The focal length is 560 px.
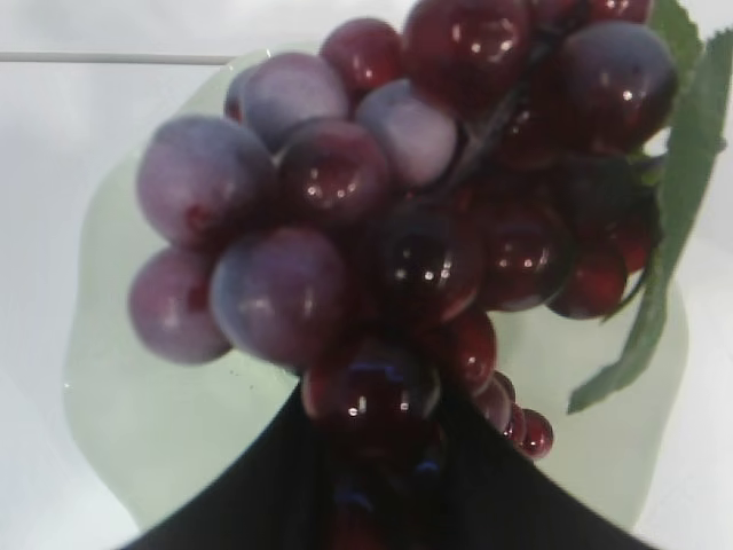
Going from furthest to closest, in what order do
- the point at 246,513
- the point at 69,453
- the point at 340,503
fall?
1. the point at 69,453
2. the point at 340,503
3. the point at 246,513

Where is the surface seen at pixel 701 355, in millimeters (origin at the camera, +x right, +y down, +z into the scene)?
(152, 45, 259)

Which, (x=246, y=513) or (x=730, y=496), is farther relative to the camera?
(x=730, y=496)

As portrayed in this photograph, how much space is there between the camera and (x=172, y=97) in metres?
0.27

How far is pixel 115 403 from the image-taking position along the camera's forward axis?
0.24 meters

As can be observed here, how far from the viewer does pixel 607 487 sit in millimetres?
246

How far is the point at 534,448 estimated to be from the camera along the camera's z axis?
0.17 m

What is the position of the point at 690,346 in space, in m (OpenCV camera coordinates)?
(0.147, 0.041, 0.259)

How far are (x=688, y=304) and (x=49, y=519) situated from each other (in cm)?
29.3

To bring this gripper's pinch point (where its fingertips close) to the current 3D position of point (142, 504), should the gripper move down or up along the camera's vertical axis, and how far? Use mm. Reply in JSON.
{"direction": "down", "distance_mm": 71}

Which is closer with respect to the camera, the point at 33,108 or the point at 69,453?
the point at 69,453

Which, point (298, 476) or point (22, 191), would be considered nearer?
point (298, 476)

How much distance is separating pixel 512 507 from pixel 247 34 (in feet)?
0.85

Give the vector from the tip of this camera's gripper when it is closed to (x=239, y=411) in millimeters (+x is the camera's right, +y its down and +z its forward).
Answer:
(-56, 34, 118)

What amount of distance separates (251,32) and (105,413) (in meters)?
0.19

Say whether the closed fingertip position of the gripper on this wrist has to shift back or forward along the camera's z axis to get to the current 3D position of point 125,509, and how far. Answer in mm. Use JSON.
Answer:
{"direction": "forward", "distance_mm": 114}

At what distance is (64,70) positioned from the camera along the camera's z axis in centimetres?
26.6

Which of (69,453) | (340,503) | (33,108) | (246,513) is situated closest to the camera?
(246,513)

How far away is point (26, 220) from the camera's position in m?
0.25

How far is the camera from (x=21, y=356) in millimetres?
243

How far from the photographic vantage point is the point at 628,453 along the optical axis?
0.817 feet

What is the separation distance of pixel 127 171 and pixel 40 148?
4.1 centimetres

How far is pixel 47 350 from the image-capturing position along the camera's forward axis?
24.4cm

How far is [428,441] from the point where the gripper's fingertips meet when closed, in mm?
30

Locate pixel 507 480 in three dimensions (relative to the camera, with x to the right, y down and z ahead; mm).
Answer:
(19, 30, 76)

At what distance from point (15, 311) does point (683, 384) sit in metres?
0.30

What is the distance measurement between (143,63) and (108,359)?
5.44 inches
